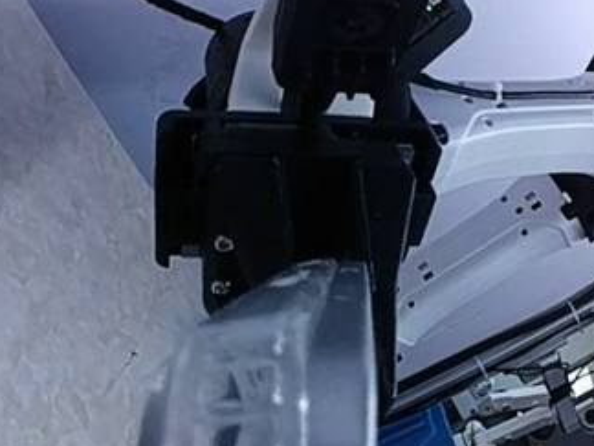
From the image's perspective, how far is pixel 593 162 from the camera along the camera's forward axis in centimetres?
42.9

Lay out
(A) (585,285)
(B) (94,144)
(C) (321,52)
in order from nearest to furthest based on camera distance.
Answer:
(C) (321,52), (B) (94,144), (A) (585,285)

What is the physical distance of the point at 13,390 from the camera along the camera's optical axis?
312mm

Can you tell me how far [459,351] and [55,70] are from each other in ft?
2.001

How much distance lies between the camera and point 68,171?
0.500 m

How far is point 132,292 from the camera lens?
1.659 ft

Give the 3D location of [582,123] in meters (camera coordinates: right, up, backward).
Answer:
(0.186, 0.066, -0.393)

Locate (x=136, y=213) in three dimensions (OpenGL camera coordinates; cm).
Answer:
(-14.9, 0.9, -59.1)

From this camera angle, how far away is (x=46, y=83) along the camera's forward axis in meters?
0.537

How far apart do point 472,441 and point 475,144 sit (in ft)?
4.012

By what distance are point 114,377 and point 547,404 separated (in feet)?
2.340

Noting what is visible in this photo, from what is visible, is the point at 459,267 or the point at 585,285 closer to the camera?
the point at 459,267

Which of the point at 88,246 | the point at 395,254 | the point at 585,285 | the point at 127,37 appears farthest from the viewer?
the point at 585,285

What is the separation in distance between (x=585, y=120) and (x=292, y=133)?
0.872ft

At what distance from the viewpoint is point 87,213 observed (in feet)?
1.630

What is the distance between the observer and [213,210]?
0.635 ft

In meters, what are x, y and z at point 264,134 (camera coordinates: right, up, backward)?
(-0.010, 0.029, -0.212)

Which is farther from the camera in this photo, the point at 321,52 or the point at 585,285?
the point at 585,285

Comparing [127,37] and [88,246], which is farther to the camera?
[127,37]

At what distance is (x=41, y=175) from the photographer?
455mm

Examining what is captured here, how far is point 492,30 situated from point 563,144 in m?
0.322

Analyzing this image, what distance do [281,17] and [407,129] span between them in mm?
80

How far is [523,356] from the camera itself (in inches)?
32.71
